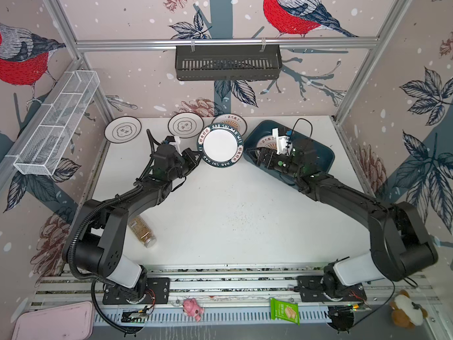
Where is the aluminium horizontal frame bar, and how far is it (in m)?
(80, 42), 0.938 m
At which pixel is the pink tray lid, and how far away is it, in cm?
(71, 322), 67.9 cm
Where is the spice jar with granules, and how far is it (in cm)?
(143, 234), 81.7 cm
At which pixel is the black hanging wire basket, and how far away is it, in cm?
(262, 62), 95.2 cm
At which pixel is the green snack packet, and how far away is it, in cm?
(286, 311), 69.6 cm
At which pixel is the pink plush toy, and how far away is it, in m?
(190, 307), 0.695 m
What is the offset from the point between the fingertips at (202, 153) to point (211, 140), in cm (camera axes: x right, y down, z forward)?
3.4, -4.9, 2.8
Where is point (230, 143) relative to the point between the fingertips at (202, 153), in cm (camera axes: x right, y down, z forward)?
10.6, -3.5, 2.8
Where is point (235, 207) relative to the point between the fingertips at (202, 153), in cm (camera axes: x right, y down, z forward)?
12.7, 21.3, 3.7
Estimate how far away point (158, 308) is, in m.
0.713
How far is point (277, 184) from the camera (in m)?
0.987
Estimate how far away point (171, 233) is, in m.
0.866
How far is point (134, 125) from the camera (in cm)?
120.0
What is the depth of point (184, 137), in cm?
114.5
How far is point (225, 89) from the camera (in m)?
1.150
